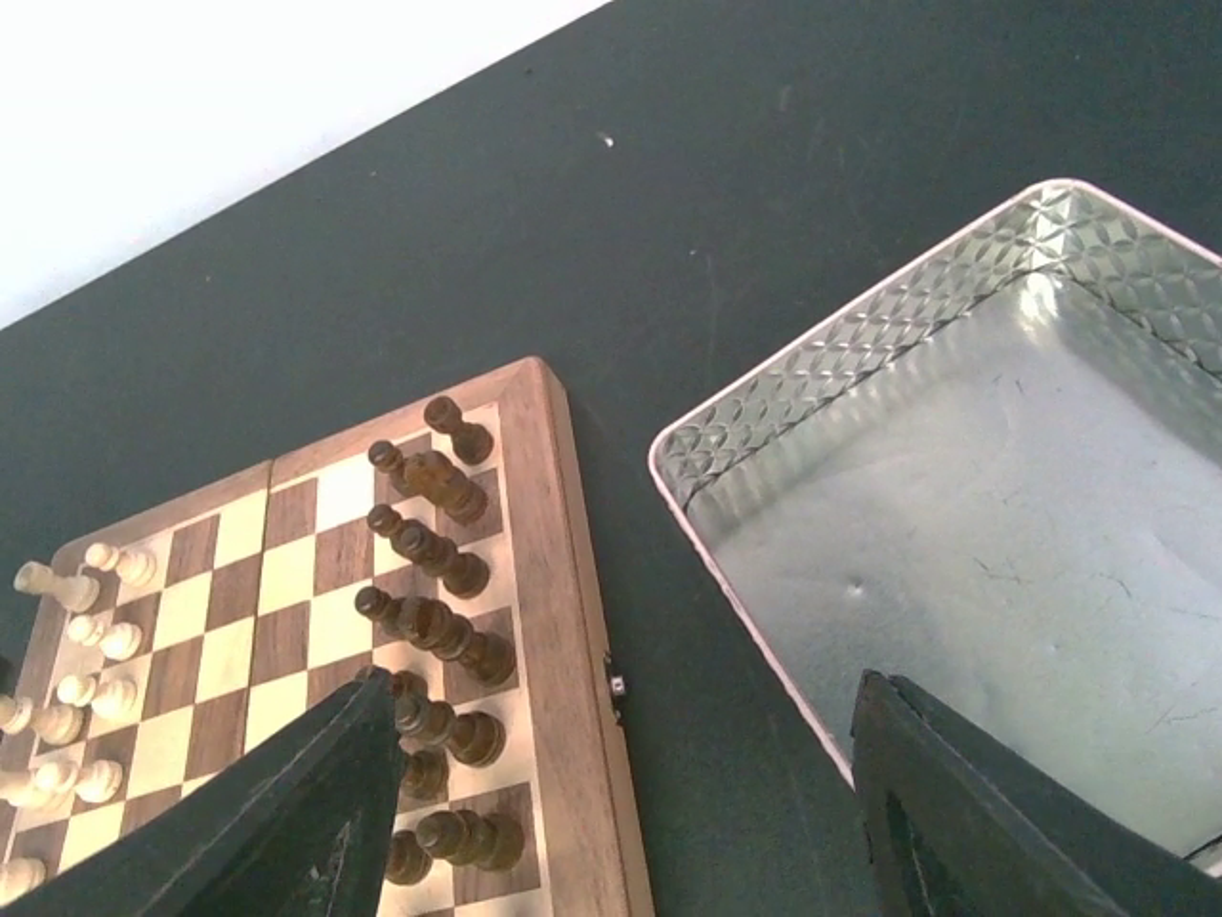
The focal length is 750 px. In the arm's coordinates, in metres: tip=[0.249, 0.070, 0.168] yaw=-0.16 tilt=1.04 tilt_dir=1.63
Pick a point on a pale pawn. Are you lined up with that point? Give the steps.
Pale pawn: pixel (134, 564)
Going straight down, the gripper lands at: (804, 832)
Error right in the picture ≈ -0.288 m
Error up in the picture ≈ 0.117 m
Picture right, in the arm's axes = (cos(yaw), sin(yaw)) = (cos(-0.16), sin(-0.16)) = (0.987, -0.159)
Picture up, in the arm's axes = (-sin(yaw), cos(yaw)) = (0.159, 0.987)
Move = error right × picture right + error up × picture up = -0.288 × (0.987, -0.159) + 0.117 × (0.159, 0.987) = (-0.266, 0.161) m
Target = tip + move = (0.249, 0.070) + (-0.266, 0.161) = (-0.017, 0.231) m
Distance to move = √((-0.266)² + 0.161²) = 0.311 m
Lined up (within 0.02 m)? 0.311 ≥ 0.02, so no
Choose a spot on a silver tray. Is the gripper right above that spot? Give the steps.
Silver tray: pixel (957, 495)
Going straight down, the gripper lands at: (804, 832)
Error right in the picture ≈ 0.065 m
Error up in the picture ≈ 0.102 m
Picture right, in the arm's axes = (cos(yaw), sin(yaw)) = (cos(-0.16), sin(-0.16)) = (0.987, -0.159)
Picture up, in the arm's axes = (-sin(yaw), cos(yaw)) = (0.159, 0.987)
Move = error right × picture right + error up × picture up = 0.065 × (0.987, -0.159) + 0.102 × (0.159, 0.987) = (0.080, 0.090) m
Target = tip + move = (0.249, 0.070) + (0.080, 0.090) = (0.329, 0.160) m
Distance to move = √(0.080² + 0.090²) = 0.120 m
Lined up (within 0.02 m)? 0.120 ≥ 0.02, so no
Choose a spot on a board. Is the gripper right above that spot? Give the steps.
Board: pixel (264, 553)
Going straight down, the gripper lands at: (804, 832)
Error right in the picture ≈ -0.217 m
Error up in the picture ≈ 0.115 m
Picture right, in the arm's axes = (cos(yaw), sin(yaw)) = (cos(-0.16), sin(-0.16)) = (0.987, -0.159)
Picture up, in the arm's axes = (-sin(yaw), cos(yaw)) = (0.159, 0.987)
Move = error right × picture right + error up × picture up = -0.217 × (0.987, -0.159) + 0.115 × (0.159, 0.987) = (-0.196, 0.148) m
Target = tip + move = (0.249, 0.070) + (-0.196, 0.148) = (0.053, 0.218) m
Distance to move = √((-0.196)² + 0.148²) = 0.246 m
Lined up (within 0.02 m)? 0.246 ≥ 0.02, so no
